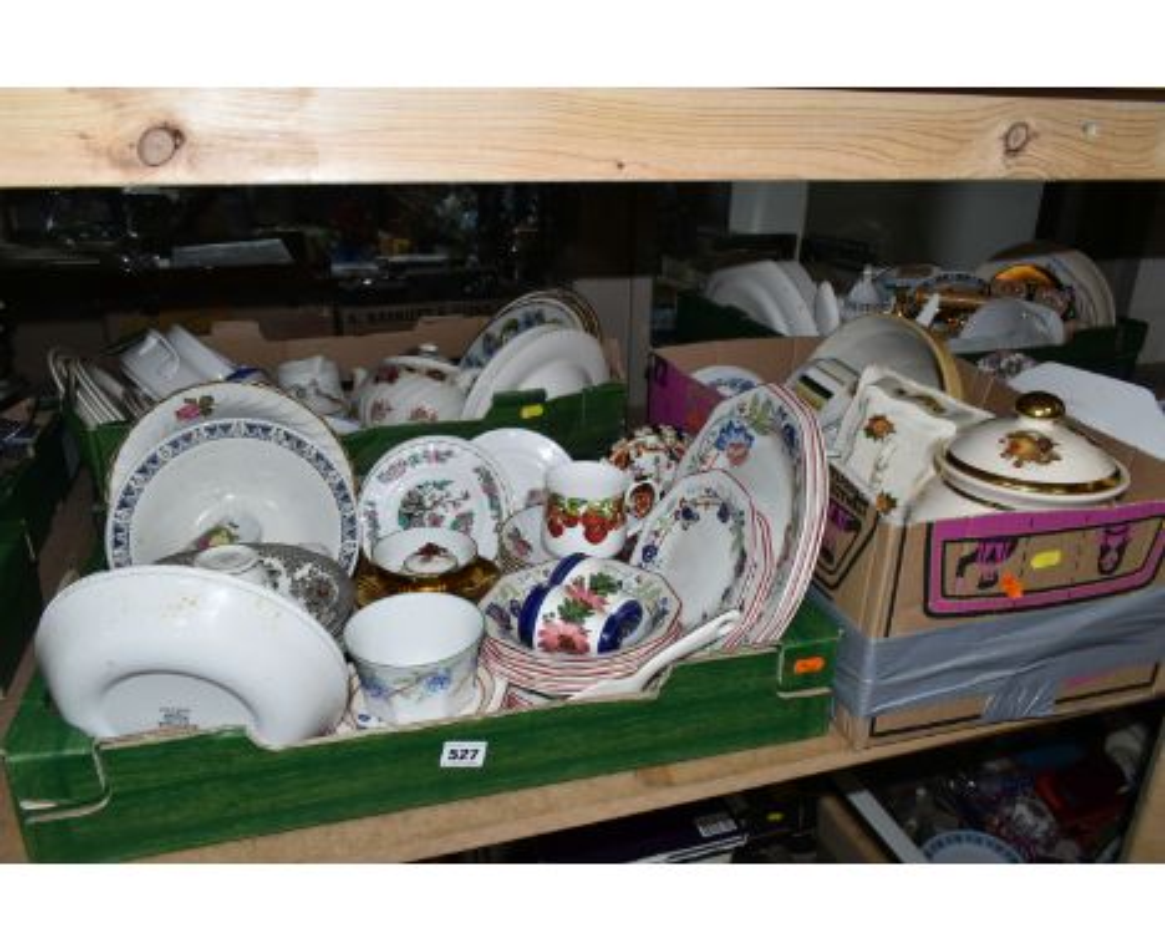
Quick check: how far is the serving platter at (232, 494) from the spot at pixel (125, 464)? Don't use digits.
eleven centimetres

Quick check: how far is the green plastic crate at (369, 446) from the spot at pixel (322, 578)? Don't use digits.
twenty-five centimetres

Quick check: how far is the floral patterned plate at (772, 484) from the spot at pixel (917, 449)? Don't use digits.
sixteen centimetres

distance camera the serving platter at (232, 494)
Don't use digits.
one hundred forty-one centimetres

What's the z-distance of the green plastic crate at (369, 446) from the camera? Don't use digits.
one hundred fifty centimetres

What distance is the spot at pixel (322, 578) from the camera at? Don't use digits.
one hundred twenty-eight centimetres

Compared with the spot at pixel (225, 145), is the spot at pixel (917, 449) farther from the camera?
yes

